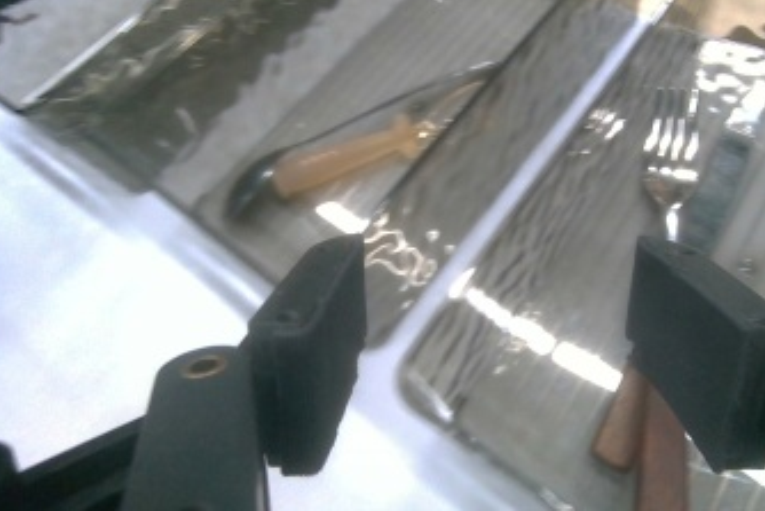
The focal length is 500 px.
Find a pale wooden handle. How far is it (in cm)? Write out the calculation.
Pixel: (305, 168)
Edge pixels: (273, 180), (416, 130)
Apparent size = √((416 − 273)² + (180 − 130)²) = 151 px
True size ≈ 8.3 cm
Depth = focal length × true size / apparent size = 500 × 8.3 / 151 = 27.5 cm
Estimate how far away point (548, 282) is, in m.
0.230
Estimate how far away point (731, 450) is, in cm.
7.3
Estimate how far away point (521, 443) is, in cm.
20.1
